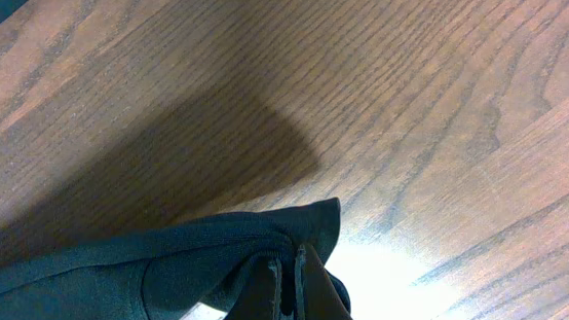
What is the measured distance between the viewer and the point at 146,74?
0.19m

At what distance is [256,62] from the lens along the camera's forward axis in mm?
187

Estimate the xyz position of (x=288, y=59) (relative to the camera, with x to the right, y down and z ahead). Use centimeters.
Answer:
(0.2, -5.7, 18.7)

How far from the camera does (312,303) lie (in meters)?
0.06

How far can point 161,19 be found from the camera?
0.613ft

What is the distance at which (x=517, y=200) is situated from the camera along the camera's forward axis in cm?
18.9

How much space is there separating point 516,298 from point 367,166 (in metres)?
0.12

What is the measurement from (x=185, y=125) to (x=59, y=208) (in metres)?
0.09

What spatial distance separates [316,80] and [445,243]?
119mm

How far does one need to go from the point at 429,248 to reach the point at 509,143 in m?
0.07

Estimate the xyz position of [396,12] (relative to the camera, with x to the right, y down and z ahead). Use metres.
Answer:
(0.064, -0.083, 0.184)

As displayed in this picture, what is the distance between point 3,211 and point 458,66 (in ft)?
0.91

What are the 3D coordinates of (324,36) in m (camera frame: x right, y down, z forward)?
(0.022, -0.070, 0.186)

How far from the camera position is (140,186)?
0.635 ft

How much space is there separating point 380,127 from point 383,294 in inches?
3.82

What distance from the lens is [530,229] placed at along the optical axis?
190mm

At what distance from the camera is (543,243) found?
0.626 feet

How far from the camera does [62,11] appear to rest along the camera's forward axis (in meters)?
0.19
